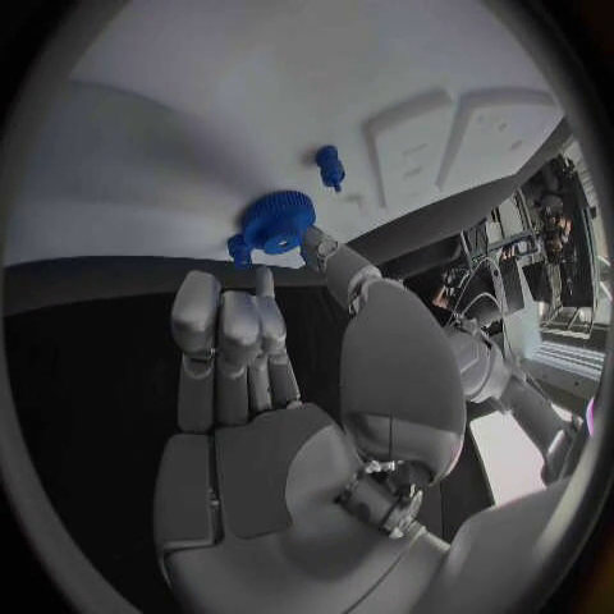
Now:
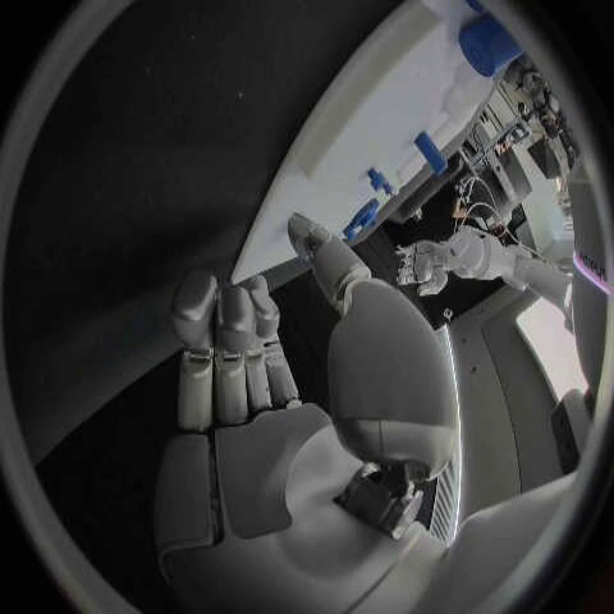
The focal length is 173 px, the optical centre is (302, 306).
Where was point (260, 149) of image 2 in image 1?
out of view
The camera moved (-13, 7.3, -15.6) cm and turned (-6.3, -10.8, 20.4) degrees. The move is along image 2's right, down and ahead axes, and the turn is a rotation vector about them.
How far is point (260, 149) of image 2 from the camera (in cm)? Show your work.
Same point in image 1: out of view, so can't triangulate
Depth ~ 7.4 cm
